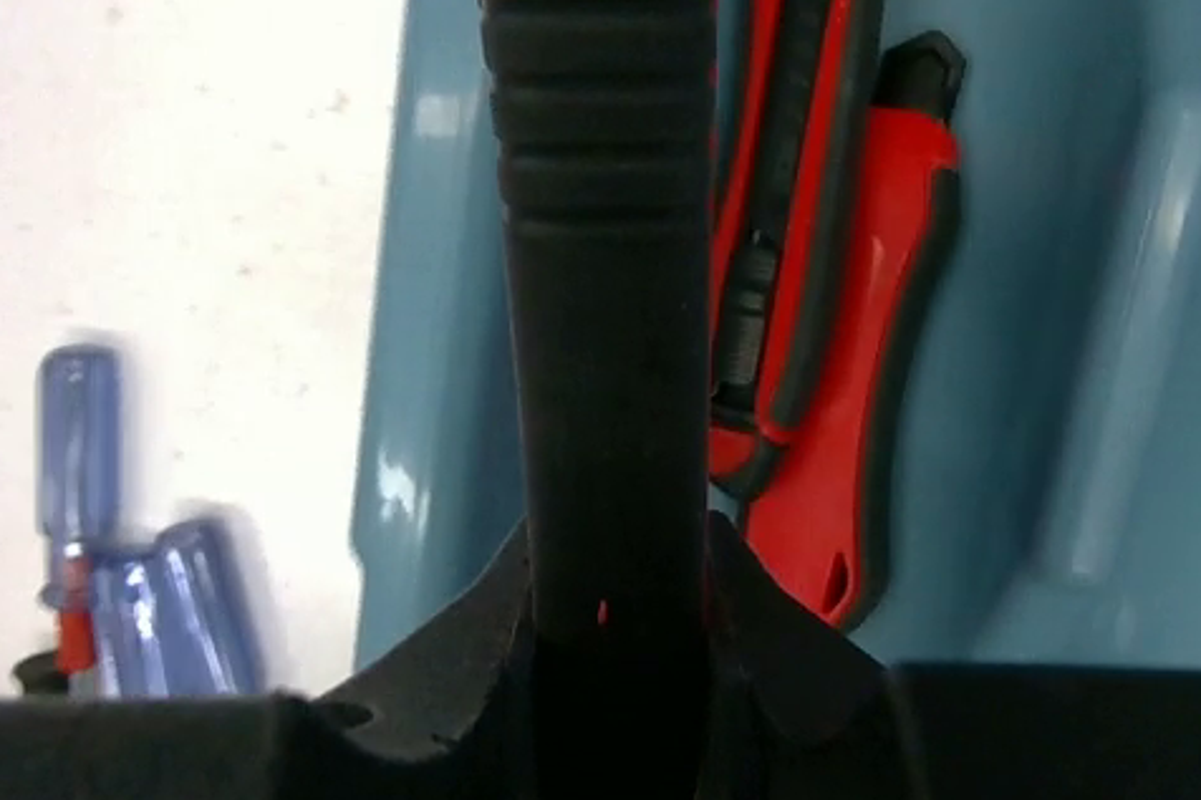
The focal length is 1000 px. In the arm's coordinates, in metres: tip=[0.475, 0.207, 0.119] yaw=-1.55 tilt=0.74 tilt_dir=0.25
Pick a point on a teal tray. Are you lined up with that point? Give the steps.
Teal tray: at (412, 397)
Spot straight below the gripper: (695, 432)
Error right in the picture ≈ -0.047 m
Error up in the picture ≈ 0.014 m
Picture right, in the arm's axes = (cos(yaw), sin(yaw)) = (cos(-1.55), sin(-1.55)) = (0.021, -1.000)
Picture up, in the arm's axes = (-sin(yaw), cos(yaw)) = (1.000, 0.021)
Move = error right * picture right + error up * picture up = -0.047 * (0.021, -1.000) + 0.014 * (1.000, 0.021) = (0.013, 0.047) m
Target = tip + move = (0.475, 0.207) + (0.013, 0.047) = (0.488, 0.254) m
Length of the move = sqrt(0.013^2 + 0.047^2) = 0.049 m
Lined up (within 0.02 m)? 0.049 >= 0.02, so no
